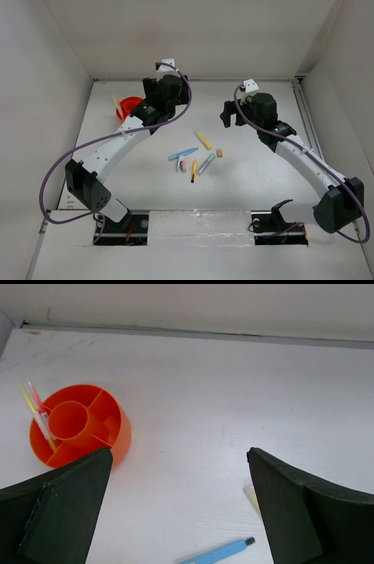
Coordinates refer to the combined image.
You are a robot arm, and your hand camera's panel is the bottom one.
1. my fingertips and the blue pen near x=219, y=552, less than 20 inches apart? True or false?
true
